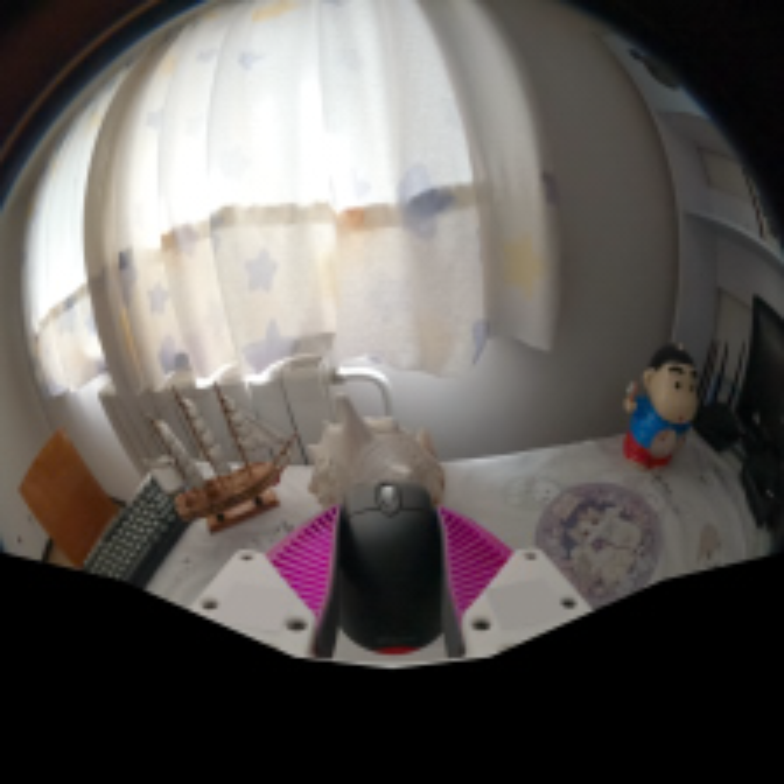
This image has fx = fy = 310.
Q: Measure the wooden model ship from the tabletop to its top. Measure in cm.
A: 20.2 centimetres
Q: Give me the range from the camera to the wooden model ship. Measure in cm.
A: 36.4 centimetres
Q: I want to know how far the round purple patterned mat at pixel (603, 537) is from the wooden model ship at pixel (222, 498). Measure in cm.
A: 54.8 centimetres
